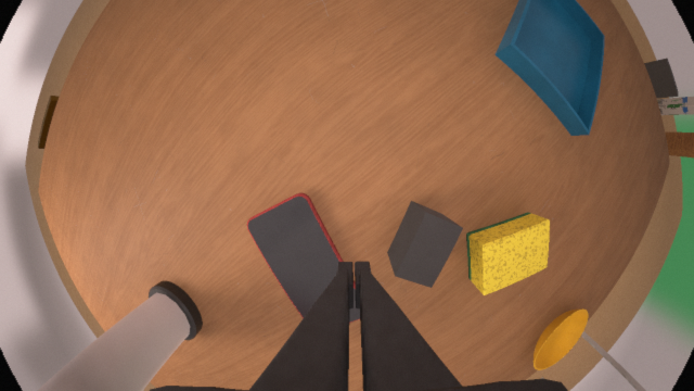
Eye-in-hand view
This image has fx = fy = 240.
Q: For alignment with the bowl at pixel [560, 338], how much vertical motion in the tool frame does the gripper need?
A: In gripper coordinates, the vertical delta from the gripper's pointing axis to the bowl is 22 cm down.
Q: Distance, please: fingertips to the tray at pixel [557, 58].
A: Straight-line range from the fingertips to the tray: 34 cm.
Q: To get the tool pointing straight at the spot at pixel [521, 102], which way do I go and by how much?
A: In the wrist camera view, aligning the jaws with the spot at pixel [521, 102] takes a move of 18 cm right and 13 cm up.
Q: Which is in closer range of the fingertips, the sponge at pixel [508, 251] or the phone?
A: Out of the sponge at pixel [508, 251] and the phone, the TCP is closer to the phone.
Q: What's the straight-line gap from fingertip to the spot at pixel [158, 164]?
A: The separation between the fingertips and the spot at pixel [158, 164] measures 26 cm.
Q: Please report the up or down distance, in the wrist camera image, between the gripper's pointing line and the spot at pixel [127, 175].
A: Measured in the wrist cam image, the spot at pixel [127, 175]'s vertical distance from the end effector's aim line is 5 cm up.
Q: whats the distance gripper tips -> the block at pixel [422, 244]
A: Measured at the fingertips, my distance to the block at pixel [422, 244] is 7 cm.
